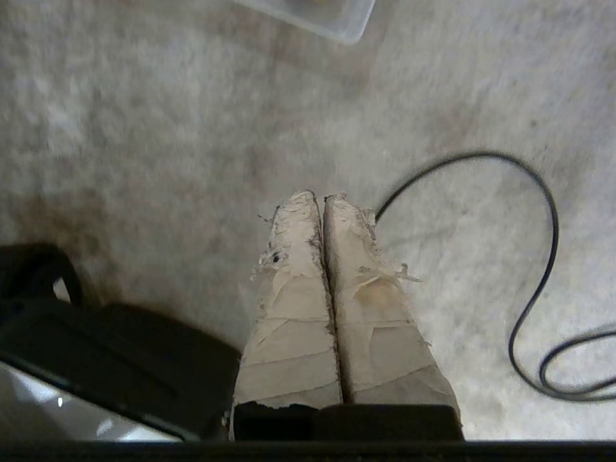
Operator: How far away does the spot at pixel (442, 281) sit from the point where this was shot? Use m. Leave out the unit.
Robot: 0.516
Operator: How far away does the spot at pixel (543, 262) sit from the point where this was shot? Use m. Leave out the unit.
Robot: 0.510
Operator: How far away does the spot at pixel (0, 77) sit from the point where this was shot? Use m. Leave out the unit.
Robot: 0.426
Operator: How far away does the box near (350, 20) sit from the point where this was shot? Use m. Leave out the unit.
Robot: 0.408
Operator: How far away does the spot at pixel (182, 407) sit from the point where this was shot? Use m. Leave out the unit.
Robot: 0.328
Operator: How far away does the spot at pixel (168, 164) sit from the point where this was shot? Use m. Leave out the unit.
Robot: 0.462
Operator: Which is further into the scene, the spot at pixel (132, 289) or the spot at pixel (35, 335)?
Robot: spot at pixel (132, 289)
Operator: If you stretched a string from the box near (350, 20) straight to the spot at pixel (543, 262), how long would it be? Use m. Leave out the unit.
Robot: 0.359
